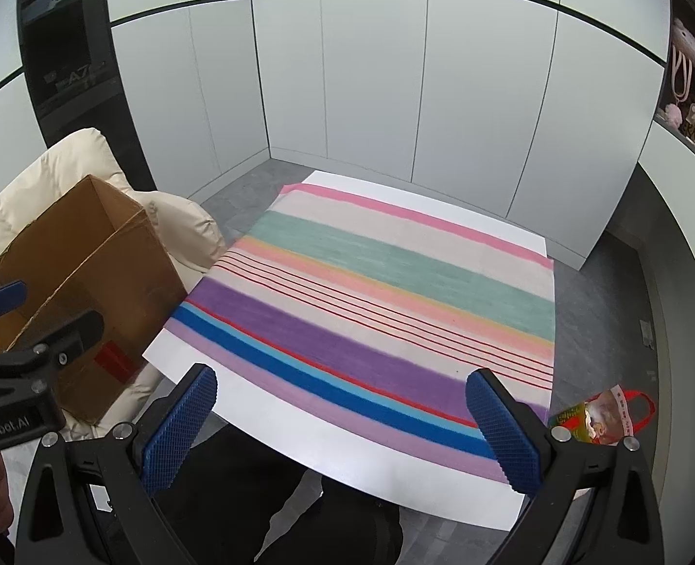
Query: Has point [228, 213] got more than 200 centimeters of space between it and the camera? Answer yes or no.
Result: no
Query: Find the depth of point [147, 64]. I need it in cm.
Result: 74.9 centimeters.
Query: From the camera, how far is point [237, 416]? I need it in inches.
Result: Around 12.4 inches.
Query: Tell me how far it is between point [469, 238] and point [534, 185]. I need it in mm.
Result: 771 millimeters or so.
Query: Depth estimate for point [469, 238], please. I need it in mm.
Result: It's about 515 millimeters away.
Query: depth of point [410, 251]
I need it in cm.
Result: Looks like 49.2 centimeters.
